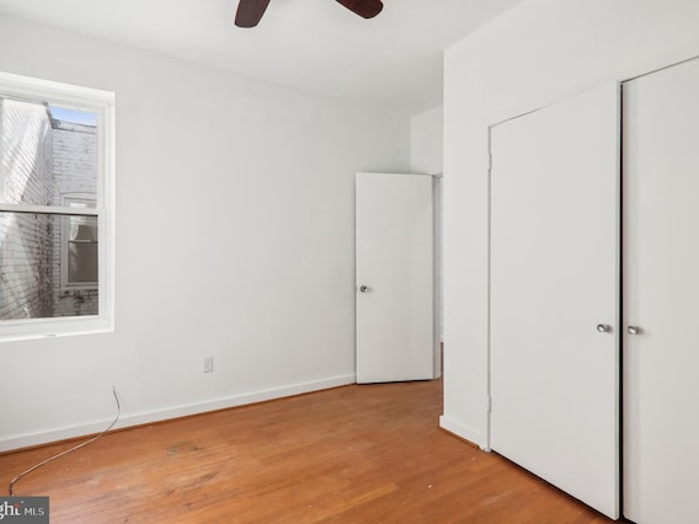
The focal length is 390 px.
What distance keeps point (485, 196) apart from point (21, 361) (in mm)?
3173

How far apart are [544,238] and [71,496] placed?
2.85 m

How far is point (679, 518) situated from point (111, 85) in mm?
4038

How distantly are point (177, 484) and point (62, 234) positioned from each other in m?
1.89

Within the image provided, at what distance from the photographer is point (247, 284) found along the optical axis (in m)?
3.33

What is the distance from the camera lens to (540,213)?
2.12 metres

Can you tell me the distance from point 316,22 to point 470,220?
1.63 m

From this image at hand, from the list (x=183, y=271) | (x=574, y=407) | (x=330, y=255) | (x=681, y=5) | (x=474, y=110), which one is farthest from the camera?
(x=330, y=255)

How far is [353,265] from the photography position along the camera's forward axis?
3.87 meters

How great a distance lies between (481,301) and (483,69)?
1.52 m

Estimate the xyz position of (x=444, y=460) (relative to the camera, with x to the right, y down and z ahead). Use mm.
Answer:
(583, 1211, 2347)

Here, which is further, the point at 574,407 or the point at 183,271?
the point at 183,271

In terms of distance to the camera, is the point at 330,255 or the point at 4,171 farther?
the point at 330,255

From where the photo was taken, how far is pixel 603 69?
1.84 meters

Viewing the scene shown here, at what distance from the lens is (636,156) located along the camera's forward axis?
1.72 m

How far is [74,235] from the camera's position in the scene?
9.24 ft

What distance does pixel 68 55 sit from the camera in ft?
8.68

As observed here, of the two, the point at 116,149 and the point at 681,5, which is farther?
the point at 116,149

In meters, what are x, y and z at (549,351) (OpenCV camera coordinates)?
(1.09, 0.49, 2.09)

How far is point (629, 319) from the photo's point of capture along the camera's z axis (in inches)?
69.2

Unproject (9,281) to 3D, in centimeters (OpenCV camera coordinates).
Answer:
(-224, 13, 260)

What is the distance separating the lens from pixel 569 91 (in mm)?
1994

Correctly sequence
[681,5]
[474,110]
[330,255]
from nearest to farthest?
[681,5] → [474,110] → [330,255]
